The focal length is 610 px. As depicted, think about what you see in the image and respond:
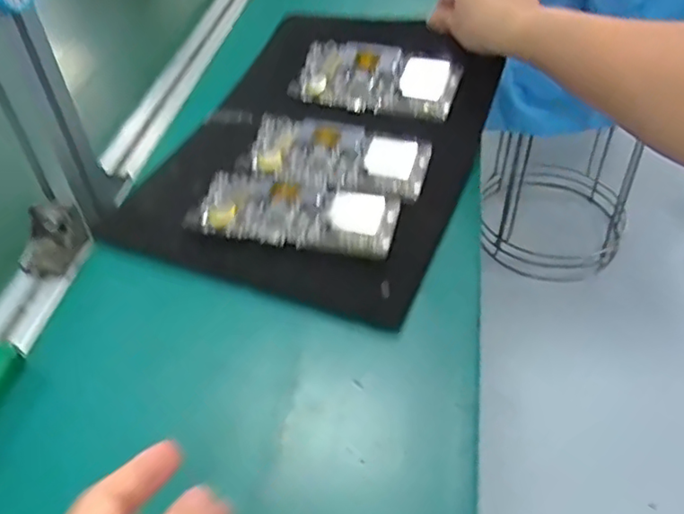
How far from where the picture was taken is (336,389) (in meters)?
0.383

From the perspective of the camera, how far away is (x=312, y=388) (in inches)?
15.12

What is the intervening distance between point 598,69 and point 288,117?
256mm

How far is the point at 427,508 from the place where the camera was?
0.333 meters

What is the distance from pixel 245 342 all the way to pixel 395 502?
0.447ft

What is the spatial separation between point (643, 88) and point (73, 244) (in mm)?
414

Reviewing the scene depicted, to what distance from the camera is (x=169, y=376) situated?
0.388m

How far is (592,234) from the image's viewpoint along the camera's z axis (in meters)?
1.416

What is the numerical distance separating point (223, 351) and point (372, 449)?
0.375ft

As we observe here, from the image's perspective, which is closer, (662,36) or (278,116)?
(662,36)

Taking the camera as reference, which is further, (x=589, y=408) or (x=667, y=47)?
(x=589, y=408)

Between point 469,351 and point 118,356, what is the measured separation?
22.8 centimetres

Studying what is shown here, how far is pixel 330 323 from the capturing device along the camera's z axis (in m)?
0.410

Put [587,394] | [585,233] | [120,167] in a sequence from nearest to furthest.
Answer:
1. [120,167]
2. [585,233]
3. [587,394]

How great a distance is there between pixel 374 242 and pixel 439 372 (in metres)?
0.108

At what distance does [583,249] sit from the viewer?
1361 millimetres

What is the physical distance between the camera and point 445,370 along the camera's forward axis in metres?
0.387

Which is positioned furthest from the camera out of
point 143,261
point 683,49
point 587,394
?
point 587,394

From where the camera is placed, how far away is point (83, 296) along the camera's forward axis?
42.8 cm

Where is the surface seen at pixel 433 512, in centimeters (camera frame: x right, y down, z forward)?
(4.9, 13.8, 33.0)

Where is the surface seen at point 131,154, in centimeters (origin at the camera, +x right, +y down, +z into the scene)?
(-18.8, -9.2, 54.6)

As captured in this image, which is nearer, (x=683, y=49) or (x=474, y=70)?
(x=683, y=49)

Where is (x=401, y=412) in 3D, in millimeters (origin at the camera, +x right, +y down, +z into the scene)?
(36, 94, 371)
